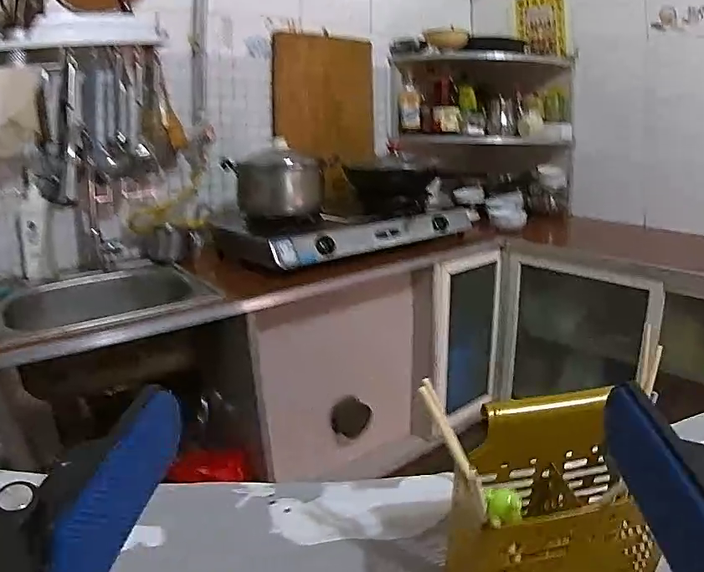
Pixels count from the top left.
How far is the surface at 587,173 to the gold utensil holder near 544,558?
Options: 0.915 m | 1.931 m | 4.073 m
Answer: 1.931 m
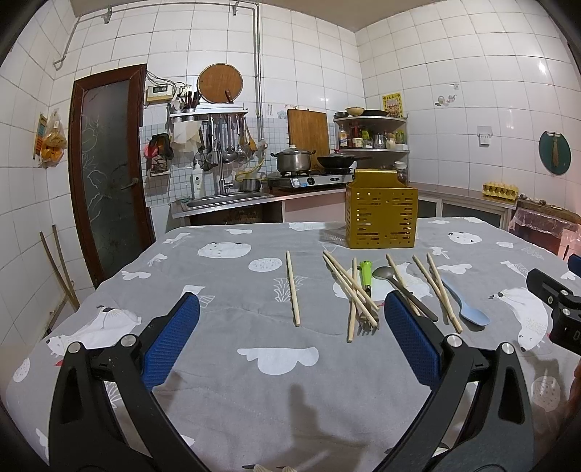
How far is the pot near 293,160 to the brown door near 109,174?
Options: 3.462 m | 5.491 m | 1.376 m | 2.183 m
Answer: 1.376 m
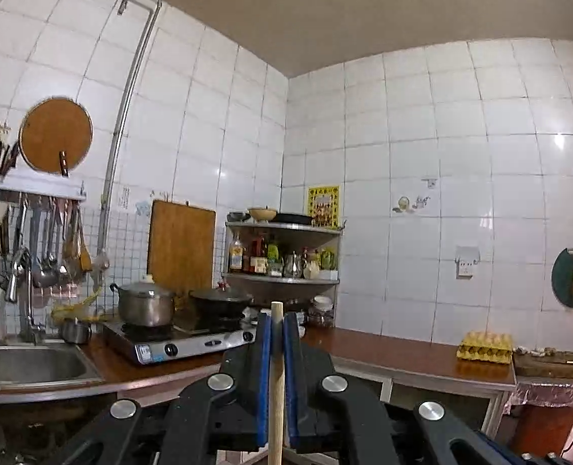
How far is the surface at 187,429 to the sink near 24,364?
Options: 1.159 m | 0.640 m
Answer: 1.159 m
